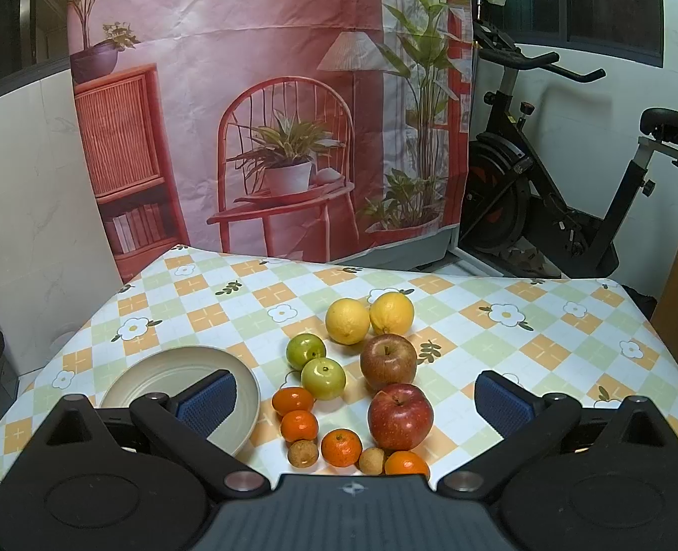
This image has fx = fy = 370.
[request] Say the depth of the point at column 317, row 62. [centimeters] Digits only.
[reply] 91.4
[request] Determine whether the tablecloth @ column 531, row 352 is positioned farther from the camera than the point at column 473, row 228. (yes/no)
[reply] no
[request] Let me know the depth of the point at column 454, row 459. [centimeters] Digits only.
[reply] 32.1
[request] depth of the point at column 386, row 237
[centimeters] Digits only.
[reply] 132.1
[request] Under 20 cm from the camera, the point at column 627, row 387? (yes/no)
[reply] no
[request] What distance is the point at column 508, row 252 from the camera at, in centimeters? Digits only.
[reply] 152.3
